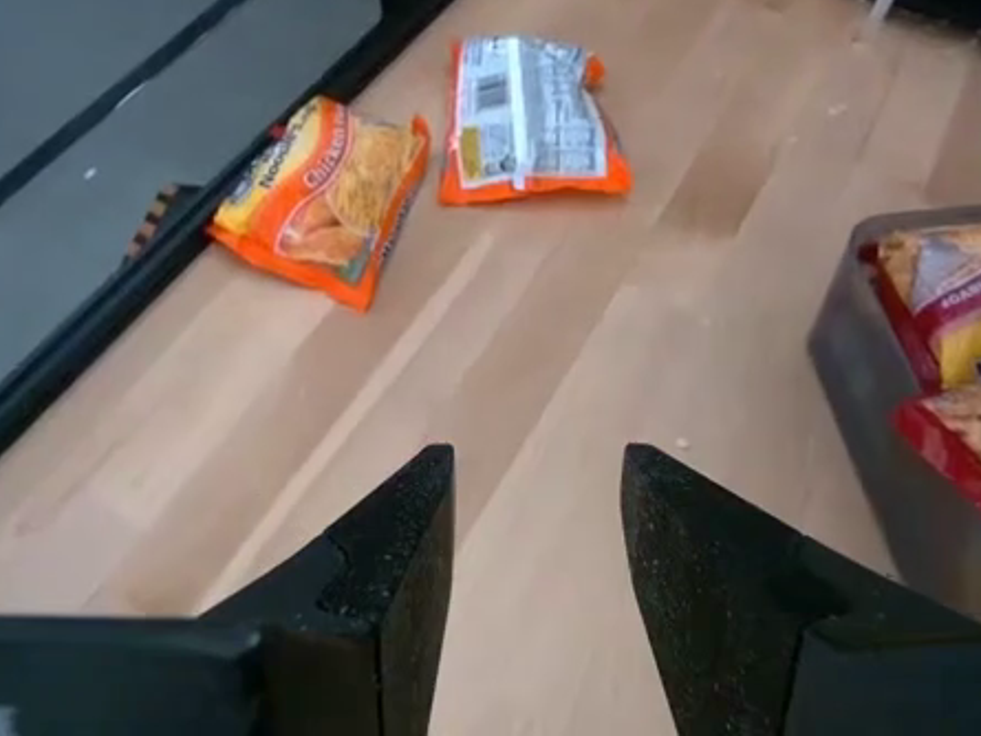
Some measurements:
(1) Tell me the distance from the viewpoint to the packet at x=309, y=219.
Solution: Roughly 42.5 cm
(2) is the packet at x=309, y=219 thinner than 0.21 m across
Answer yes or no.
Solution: Yes
